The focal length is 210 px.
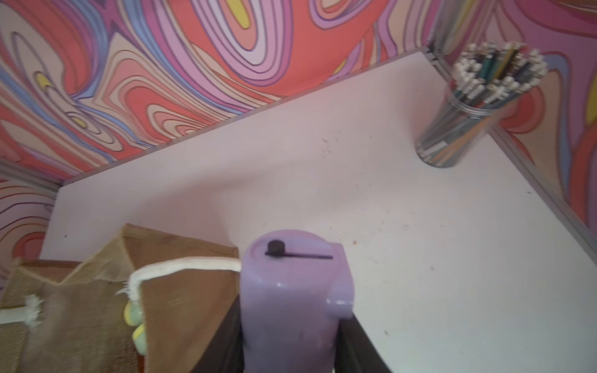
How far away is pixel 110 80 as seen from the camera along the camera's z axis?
47.1 cm

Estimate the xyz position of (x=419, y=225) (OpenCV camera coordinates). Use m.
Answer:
(0.237, 0.067, 0.383)

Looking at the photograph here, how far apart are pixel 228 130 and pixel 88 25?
1.019 feet

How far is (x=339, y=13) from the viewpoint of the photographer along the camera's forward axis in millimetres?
455

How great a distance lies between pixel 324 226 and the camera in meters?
0.419

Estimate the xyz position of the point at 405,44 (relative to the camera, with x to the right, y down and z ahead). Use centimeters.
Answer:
(30.3, -34.9, 55.1)

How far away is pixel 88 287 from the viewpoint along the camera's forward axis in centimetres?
31.3

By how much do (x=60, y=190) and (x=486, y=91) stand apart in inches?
40.35

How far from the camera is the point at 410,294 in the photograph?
34.5 centimetres

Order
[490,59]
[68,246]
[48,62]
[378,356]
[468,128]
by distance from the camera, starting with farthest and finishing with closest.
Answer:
[68,246] > [48,62] > [468,128] > [490,59] > [378,356]

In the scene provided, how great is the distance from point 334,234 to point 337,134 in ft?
0.735

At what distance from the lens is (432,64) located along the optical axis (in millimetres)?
526

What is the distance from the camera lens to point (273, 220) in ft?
1.469

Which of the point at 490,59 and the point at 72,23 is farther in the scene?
the point at 72,23

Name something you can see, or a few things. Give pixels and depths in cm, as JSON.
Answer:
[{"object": "lilac flashlight", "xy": [291, 290], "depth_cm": 7.0}]

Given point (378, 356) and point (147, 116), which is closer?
point (378, 356)

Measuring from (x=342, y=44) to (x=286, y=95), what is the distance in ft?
0.590

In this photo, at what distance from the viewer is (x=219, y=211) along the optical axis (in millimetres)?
485
